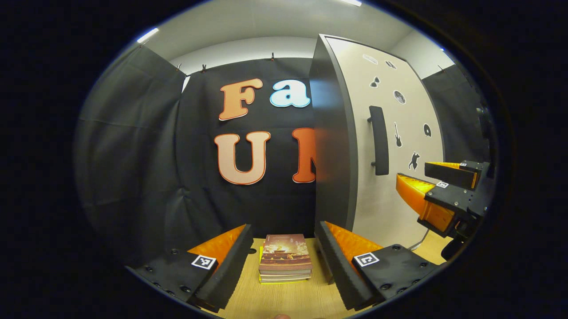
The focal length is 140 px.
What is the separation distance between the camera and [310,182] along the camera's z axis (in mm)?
727

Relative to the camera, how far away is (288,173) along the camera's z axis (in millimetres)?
732

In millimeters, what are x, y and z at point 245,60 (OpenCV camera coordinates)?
(-275, -843, 769)

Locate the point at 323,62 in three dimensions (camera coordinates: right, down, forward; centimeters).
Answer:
(12.7, -34.8, 32.4)

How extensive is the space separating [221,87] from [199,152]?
50.6 cm

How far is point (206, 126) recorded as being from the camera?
0.745 m

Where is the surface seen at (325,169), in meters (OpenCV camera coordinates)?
(0.142, 0.030, 0.455)

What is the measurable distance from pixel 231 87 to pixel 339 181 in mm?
868

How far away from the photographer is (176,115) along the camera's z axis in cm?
70.0

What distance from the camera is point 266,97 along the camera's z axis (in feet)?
2.496

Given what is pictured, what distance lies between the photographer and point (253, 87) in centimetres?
76.5

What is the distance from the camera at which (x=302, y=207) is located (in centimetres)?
73.0

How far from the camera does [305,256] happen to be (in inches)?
15.27

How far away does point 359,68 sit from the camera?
24.8 centimetres

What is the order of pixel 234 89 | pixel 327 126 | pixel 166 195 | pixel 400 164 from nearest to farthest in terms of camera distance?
pixel 400 164
pixel 327 126
pixel 166 195
pixel 234 89

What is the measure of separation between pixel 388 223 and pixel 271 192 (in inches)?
22.98

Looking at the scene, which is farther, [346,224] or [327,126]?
[327,126]

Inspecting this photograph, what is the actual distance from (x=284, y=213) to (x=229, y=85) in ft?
3.154

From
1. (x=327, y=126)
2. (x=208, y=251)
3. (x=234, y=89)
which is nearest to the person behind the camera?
(x=208, y=251)

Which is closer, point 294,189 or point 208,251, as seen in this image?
point 208,251

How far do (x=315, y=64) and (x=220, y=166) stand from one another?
0.735 meters

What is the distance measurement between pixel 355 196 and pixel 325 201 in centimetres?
20.6

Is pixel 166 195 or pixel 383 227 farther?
pixel 166 195
